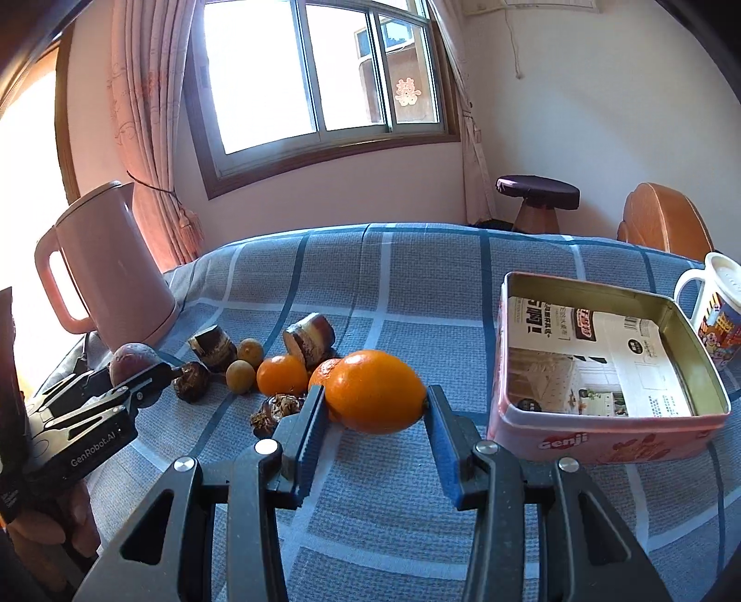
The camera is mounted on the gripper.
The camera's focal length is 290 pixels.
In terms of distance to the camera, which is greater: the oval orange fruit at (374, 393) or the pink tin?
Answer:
pink tin
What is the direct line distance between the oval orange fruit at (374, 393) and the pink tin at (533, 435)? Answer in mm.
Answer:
95
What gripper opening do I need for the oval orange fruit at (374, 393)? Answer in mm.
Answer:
39
